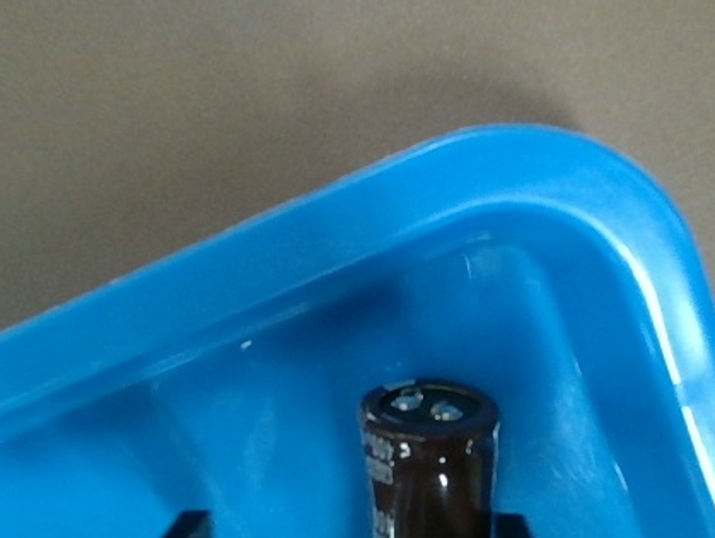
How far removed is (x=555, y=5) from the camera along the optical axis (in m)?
0.135

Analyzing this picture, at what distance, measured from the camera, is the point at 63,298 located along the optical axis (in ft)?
0.522

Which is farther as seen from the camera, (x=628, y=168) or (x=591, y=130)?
(x=591, y=130)

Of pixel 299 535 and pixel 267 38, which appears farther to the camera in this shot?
pixel 299 535

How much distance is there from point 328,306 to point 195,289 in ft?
0.123

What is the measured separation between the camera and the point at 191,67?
0.145m

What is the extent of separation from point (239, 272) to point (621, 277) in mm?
68

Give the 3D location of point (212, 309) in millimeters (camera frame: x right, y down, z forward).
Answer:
(-26, 7, 120)

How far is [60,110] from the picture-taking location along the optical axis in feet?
0.492

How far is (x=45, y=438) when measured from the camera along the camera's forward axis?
163 mm

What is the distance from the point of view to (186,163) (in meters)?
0.150

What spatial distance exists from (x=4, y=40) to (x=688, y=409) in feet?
0.518

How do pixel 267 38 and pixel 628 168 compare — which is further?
pixel 267 38

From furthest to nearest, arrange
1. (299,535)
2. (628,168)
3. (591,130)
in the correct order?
(299,535), (591,130), (628,168)

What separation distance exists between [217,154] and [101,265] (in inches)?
1.51

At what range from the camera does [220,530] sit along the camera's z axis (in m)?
0.165

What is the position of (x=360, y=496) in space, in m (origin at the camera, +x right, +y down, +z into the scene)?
(0.001, 0.056, 0.160)

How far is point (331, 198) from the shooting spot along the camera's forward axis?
11.4 centimetres

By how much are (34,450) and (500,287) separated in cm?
12.0

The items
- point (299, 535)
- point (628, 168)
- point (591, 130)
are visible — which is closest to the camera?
point (628, 168)

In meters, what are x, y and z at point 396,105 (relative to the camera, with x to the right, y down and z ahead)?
(0.009, -0.035, 0.143)

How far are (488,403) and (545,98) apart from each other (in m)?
0.065

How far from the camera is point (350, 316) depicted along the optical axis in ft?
0.490
